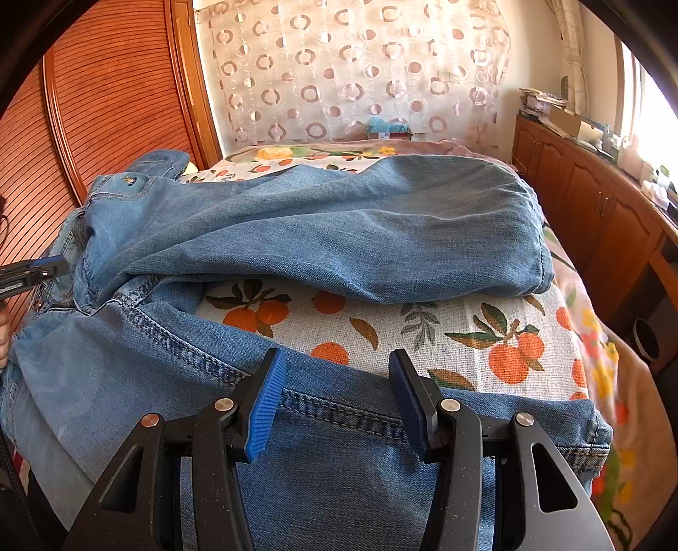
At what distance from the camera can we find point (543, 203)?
1190 mm

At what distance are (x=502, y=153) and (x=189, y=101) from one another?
2.076 meters

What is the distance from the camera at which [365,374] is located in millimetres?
121

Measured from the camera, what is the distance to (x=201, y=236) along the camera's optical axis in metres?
0.151

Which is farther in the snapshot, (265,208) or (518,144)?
(518,144)

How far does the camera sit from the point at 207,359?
0.119 metres

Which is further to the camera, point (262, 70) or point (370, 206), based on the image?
point (262, 70)

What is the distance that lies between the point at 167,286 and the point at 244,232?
65mm

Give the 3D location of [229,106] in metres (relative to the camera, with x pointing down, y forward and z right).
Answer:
(-1.490, 1.611, -0.879)

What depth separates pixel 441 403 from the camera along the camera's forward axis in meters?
0.076

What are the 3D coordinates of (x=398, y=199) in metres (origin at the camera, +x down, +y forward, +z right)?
(-0.071, 0.195, 0.048)

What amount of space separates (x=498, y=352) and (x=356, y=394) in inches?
3.28

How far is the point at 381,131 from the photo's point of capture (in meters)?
1.554

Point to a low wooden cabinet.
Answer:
(593, 204)

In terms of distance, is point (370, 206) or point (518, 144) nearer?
point (370, 206)

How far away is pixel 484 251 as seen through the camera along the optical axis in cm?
14.0

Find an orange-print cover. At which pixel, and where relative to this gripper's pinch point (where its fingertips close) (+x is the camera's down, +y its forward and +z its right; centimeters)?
(466,331), offset (-1.3, 0.7, 7.3)

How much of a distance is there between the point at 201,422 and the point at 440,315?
13.3 cm

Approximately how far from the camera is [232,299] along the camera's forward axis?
0.593ft
